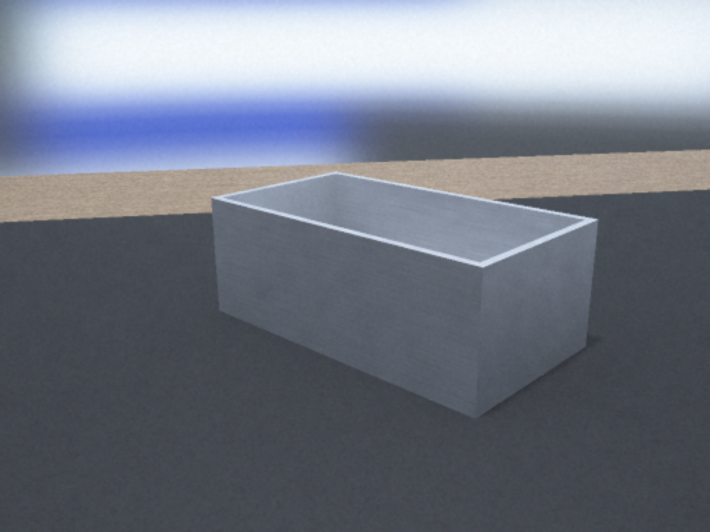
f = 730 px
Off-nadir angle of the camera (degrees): 71
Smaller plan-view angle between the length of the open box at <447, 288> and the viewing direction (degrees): 46
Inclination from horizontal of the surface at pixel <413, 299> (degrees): 90
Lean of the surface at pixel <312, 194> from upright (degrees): 0
